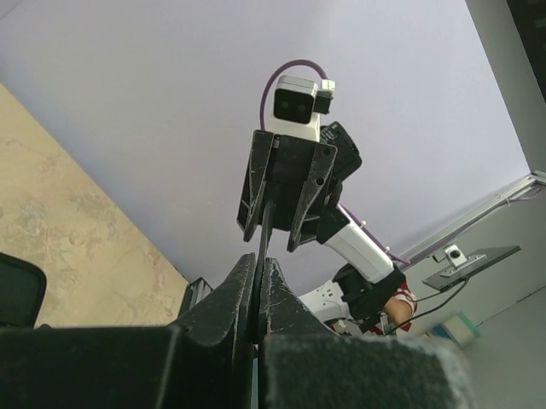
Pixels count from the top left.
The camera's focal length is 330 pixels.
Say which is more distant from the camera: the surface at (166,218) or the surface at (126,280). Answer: the surface at (166,218)
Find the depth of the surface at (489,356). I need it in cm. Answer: 258.0 centimetres
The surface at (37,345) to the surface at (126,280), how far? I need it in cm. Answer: 70.4 centimetres
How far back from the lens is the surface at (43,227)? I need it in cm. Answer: 55.7 centimetres
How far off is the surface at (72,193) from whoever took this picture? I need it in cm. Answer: 67.3 centimetres
